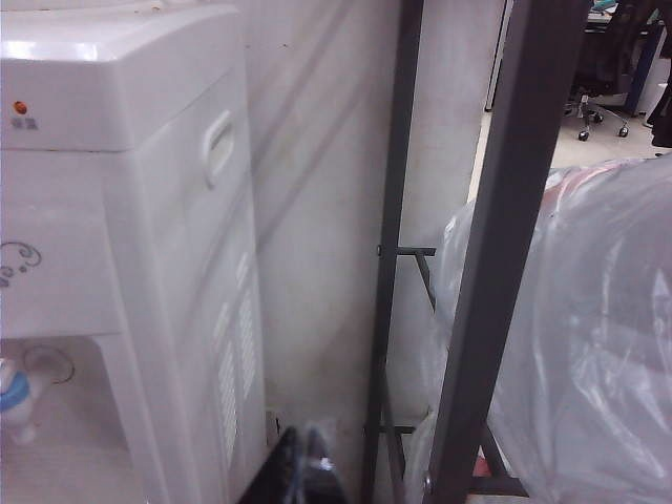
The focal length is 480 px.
How far does point (362, 140) lie from the point of view of this shot, in centimeters? Return JSON. Answer: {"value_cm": 50.3}
Is the separation between point (344, 162) and the camera under 100 centimeters? Return JSON. Answer: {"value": true}
please estimate depth for point (165, 464)
I need it in centimeters. Return JSON. Answer: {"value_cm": 32.5}
Does the camera see point (359, 32) at a greater distance than point (643, 48)? Return JSON. Answer: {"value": false}
depth of point (55, 60)
I need it in centimeters. Return JSON. Answer: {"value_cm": 19.1}
What's the camera's distance to point (618, 349), in centimeters? Return JSON. Answer: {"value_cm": 32.2}
Calculate the distance from point (643, 48) to point (55, 60). I need it in centimeters. Return JSON. Answer: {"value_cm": 340.8}
